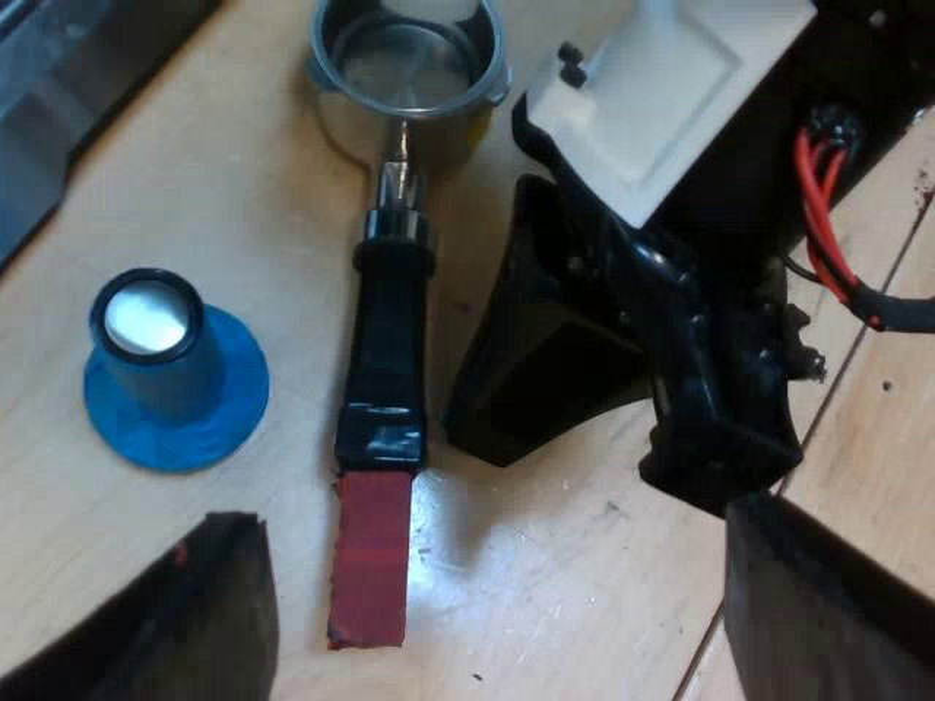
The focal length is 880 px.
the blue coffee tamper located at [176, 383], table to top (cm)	7.0
